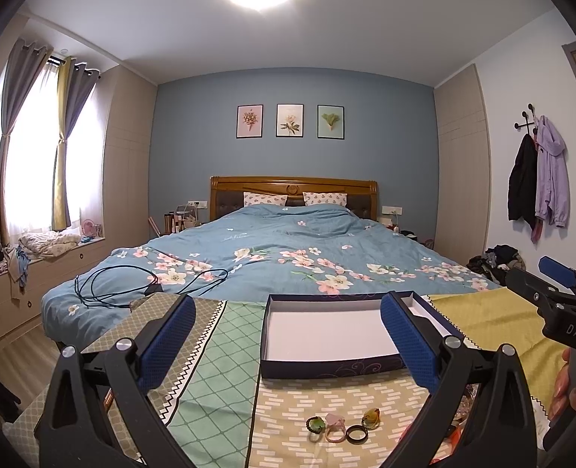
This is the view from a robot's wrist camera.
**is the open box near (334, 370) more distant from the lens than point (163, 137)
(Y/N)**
N

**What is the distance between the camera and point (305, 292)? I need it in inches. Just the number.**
24.7

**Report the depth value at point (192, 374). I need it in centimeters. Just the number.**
23.1

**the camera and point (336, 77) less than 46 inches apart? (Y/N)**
N

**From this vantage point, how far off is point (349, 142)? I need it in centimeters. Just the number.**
235.1

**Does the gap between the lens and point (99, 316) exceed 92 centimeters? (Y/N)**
N

